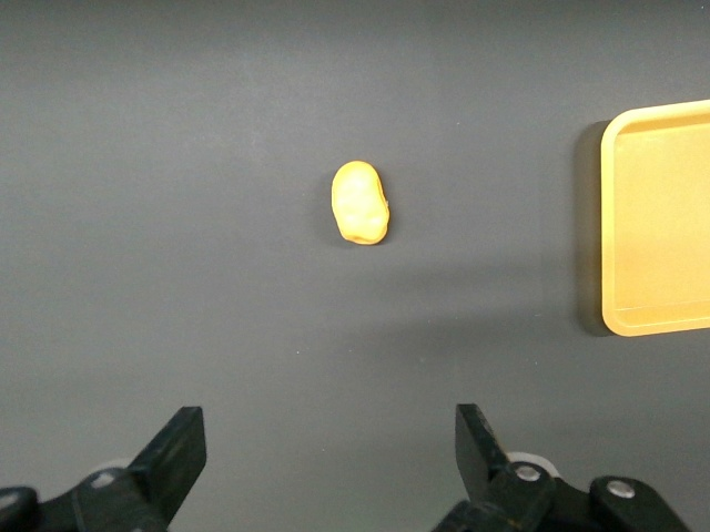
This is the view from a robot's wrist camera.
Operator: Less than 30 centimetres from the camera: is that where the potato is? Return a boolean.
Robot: false
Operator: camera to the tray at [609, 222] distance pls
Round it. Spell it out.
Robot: forty-eight centimetres
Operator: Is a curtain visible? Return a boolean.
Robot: false
